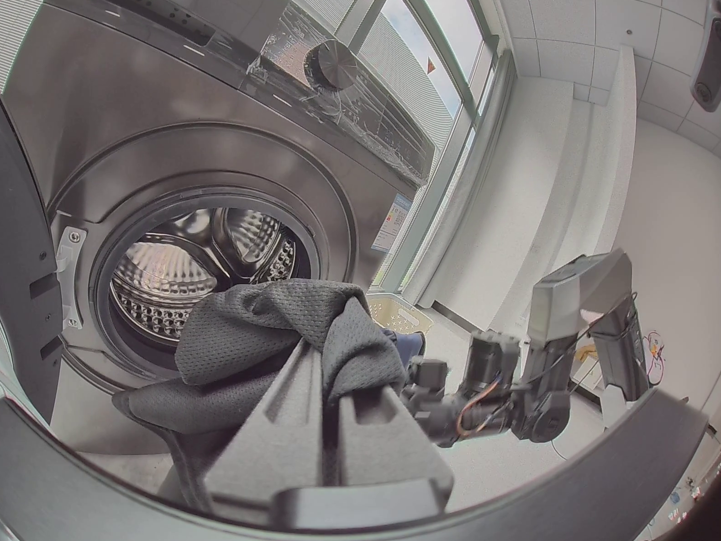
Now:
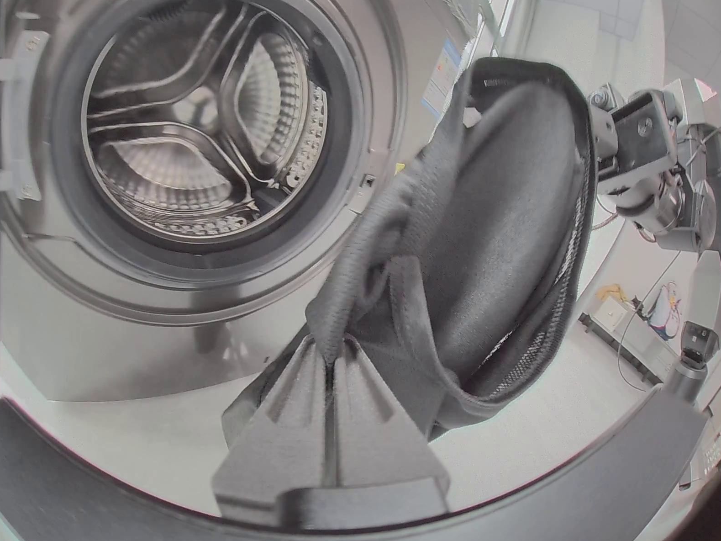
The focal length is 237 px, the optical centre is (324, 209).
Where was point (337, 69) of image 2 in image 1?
[299, 242]
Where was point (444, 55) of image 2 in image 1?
[393, 208]
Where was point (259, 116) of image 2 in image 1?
[243, 228]
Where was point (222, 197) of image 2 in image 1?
[208, 290]
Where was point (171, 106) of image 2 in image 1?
[170, 219]
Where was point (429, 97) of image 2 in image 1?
[379, 242]
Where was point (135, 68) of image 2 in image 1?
hidden
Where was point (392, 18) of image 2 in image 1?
[346, 198]
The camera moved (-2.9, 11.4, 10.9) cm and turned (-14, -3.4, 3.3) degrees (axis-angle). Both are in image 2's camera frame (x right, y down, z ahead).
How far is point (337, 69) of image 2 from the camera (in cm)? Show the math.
Match in image 1: (299, 242)
Lens distortion: too large to triangulate
Estimated depth ≈ 22.8 cm
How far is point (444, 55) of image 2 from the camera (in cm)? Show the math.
Match in image 1: (393, 208)
Lens distortion: too large to triangulate
Estimated depth ≈ 28.3 cm
